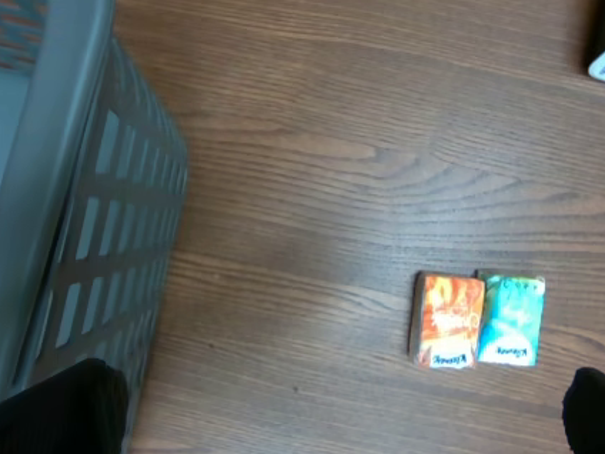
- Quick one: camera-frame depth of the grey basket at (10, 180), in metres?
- About 0.121 metres from the camera.
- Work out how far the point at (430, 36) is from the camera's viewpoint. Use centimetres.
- 40.3 centimetres from the camera.
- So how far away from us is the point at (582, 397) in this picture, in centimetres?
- 8.6 centimetres, roughly.
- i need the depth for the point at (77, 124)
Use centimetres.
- The depth is 12.4 centimetres.
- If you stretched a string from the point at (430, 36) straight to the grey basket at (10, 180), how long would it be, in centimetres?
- About 37.4 centimetres apart.
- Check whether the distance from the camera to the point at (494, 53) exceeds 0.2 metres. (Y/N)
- Y.
